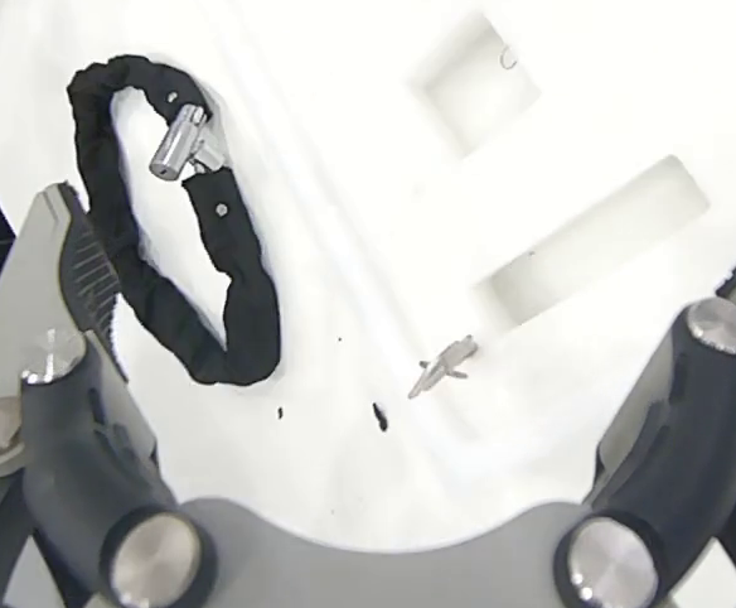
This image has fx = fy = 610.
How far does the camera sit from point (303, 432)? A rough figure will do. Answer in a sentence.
Point (303, 432) has a depth from the camera of 0.39 meters.
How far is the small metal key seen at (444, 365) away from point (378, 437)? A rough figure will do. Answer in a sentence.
The actual distance between the small metal key seen at (444, 365) and point (378, 437) is close to 0.06 meters.
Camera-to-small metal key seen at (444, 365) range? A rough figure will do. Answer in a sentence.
The estimated depth of the small metal key seen at (444, 365) from the camera is 0.32 meters.
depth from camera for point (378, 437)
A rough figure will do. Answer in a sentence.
The estimated depth of point (378, 437) from the camera is 0.35 meters.
